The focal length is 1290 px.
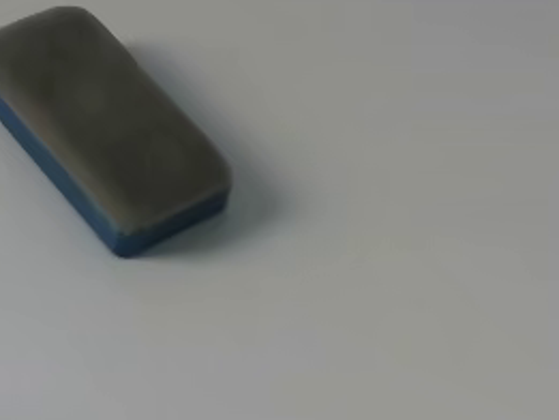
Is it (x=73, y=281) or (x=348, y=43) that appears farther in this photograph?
(x=348, y=43)

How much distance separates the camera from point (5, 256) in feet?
1.543

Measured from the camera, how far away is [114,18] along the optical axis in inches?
22.13

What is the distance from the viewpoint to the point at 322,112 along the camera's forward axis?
546 mm

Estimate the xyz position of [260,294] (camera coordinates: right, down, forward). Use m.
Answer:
(-0.007, 0.031, 0.479)

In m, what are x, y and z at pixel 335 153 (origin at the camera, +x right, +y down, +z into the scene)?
(0.023, -0.023, 0.532)

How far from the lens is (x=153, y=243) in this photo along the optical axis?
1.570ft

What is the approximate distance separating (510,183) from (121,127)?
16.2 centimetres

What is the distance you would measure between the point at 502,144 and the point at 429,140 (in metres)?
0.030

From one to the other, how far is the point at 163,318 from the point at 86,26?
0.130 m

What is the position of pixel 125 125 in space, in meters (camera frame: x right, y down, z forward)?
(-0.058, -0.032, 0.486)

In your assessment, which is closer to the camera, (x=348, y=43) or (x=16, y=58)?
(x=16, y=58)

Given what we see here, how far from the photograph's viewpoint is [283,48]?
0.567 metres

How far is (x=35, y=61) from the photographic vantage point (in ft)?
1.640

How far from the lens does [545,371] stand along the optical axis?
18.84 inches

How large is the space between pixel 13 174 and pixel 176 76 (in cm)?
8.9

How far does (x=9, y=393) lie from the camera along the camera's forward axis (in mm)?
433

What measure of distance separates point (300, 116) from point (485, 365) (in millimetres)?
132

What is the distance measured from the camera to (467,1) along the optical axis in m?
0.607

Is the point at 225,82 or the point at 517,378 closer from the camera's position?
the point at 517,378

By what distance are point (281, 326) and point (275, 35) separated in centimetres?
15.6
